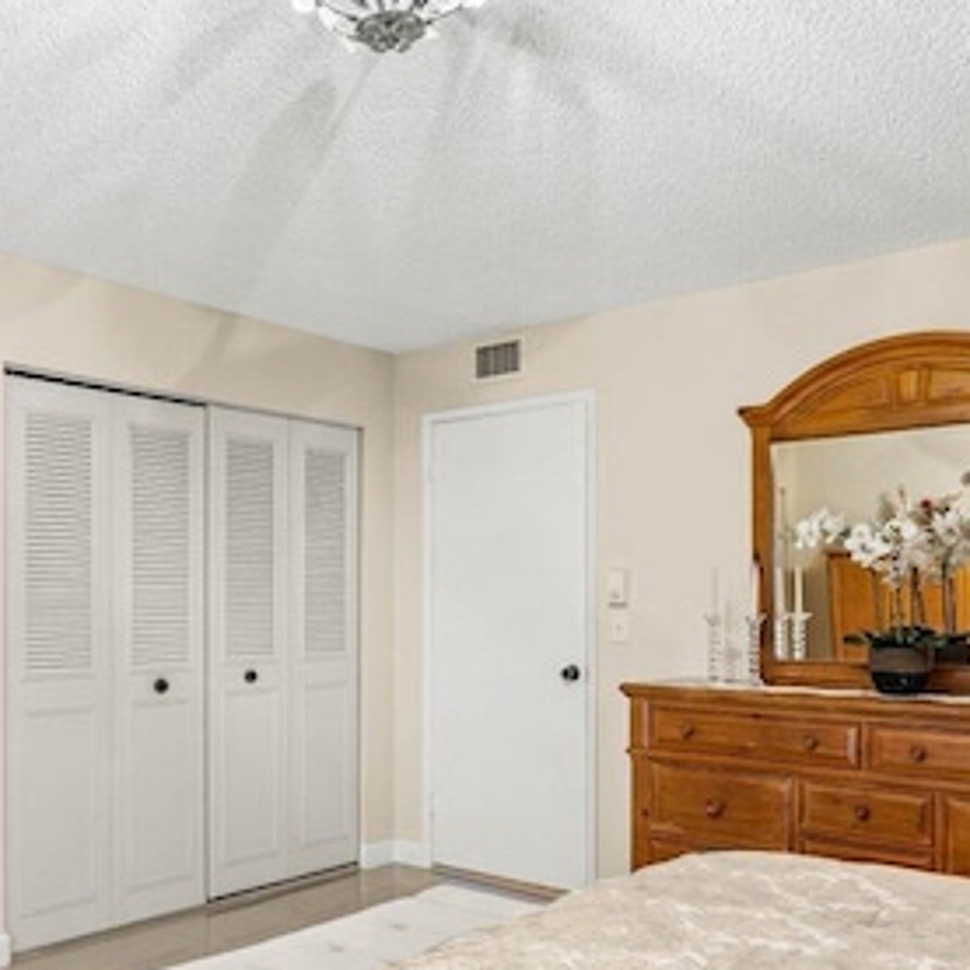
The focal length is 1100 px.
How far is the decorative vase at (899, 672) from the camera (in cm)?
366.4
